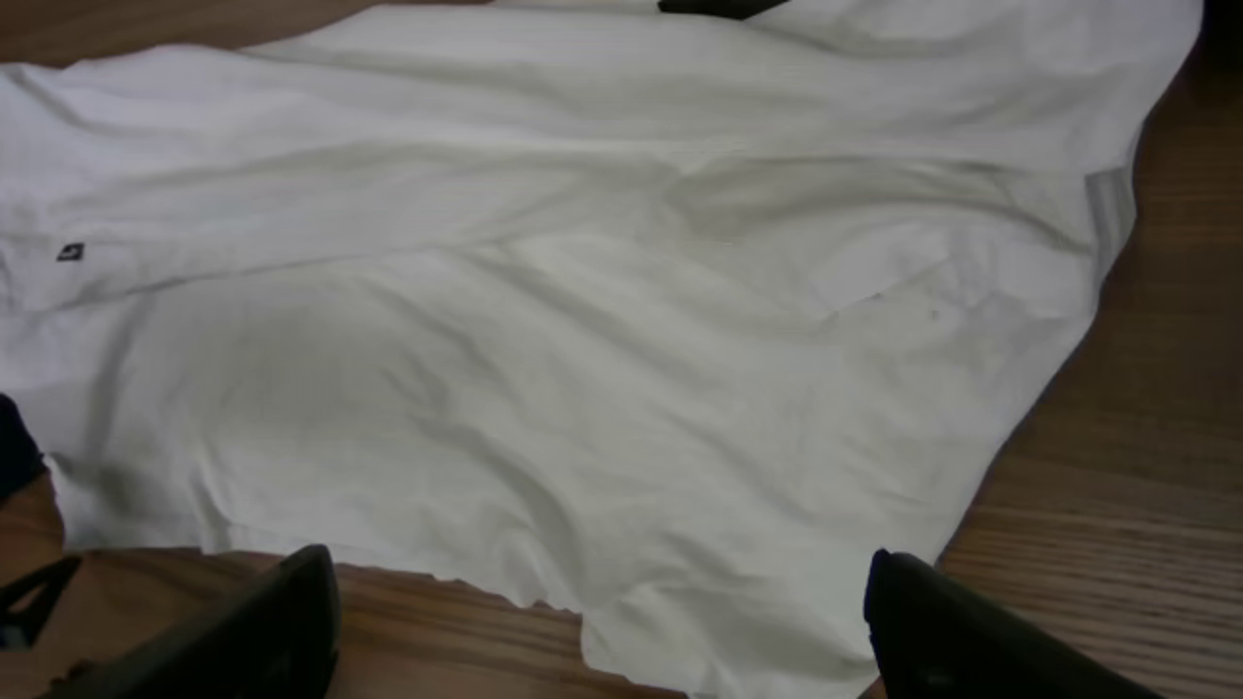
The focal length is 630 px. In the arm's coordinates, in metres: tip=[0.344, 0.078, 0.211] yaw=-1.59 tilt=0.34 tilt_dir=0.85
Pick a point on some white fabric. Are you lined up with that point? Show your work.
White fabric: at (571, 303)
Where the gripper would land: (738, 328)
Error right in the image ≈ -0.086 m
Error up in the image ≈ 0.007 m
Image right, in the arm's axes = (cos(yaw), sin(yaw)) = (cos(-1.59), sin(-1.59)) = (-0.019, -1.000)
Image up, in the arm's axes = (-sin(yaw), cos(yaw)) = (1.000, -0.019)
Move = error right × image right + error up × image up = -0.086 × (-0.019, -1.000) + 0.007 × (1.000, -0.019) = (0.009, 0.086) m
Goal = tip + move = (0.344, 0.078) + (0.009, 0.086) = (0.353, 0.164) m
Length of the move = √(0.009² + 0.086²) = 0.086 m
Lined up (within 0.02 m)? 0.086 ≥ 0.02, so no
